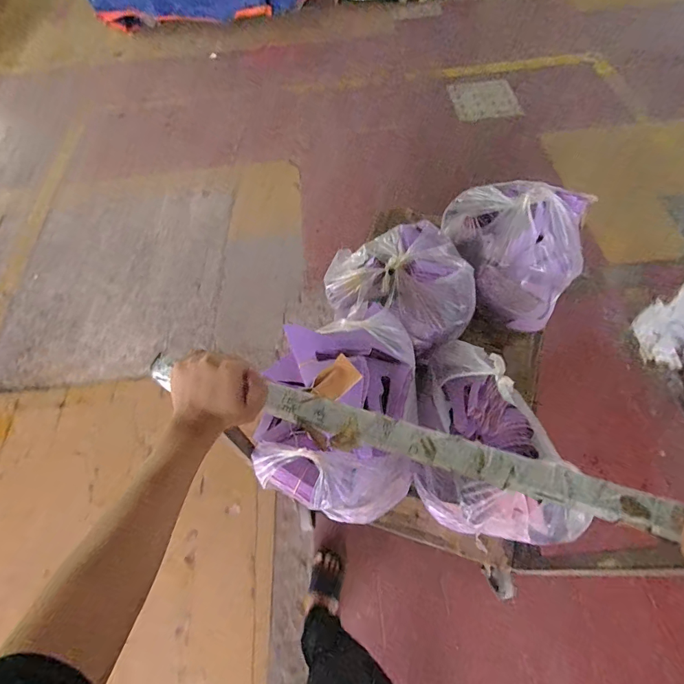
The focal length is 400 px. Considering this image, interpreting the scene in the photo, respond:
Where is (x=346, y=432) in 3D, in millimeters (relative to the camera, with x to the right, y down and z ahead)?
(5, 99, 435)

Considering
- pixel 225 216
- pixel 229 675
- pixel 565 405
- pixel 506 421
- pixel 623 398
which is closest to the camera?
pixel 506 421

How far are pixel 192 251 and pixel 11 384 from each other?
1.010 m

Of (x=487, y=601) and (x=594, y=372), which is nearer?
(x=487, y=601)

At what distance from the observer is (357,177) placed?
242.8cm

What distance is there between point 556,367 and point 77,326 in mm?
2346

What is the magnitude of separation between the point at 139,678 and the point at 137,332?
4.177ft

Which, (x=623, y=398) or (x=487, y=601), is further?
(x=623, y=398)

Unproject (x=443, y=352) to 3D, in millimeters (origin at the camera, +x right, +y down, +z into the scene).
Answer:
(284, 28, 1099)

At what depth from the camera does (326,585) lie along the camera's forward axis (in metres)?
1.273

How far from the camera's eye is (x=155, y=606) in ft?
4.228

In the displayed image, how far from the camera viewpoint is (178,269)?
1964 mm

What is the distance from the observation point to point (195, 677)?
3.981ft

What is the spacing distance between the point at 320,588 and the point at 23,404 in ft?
4.915

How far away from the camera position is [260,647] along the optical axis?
1.226m

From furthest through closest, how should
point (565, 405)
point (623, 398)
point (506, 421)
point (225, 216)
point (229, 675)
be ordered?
point (225, 216) > point (565, 405) > point (623, 398) > point (229, 675) > point (506, 421)

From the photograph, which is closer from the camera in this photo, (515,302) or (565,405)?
(515,302)

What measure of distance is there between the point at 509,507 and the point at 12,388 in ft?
6.908

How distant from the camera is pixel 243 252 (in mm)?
1949

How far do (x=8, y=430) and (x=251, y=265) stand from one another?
1260 mm

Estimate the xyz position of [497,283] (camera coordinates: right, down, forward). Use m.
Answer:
(0.484, -0.183, 1.225)

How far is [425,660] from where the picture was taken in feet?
4.093

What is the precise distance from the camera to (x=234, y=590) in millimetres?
1322
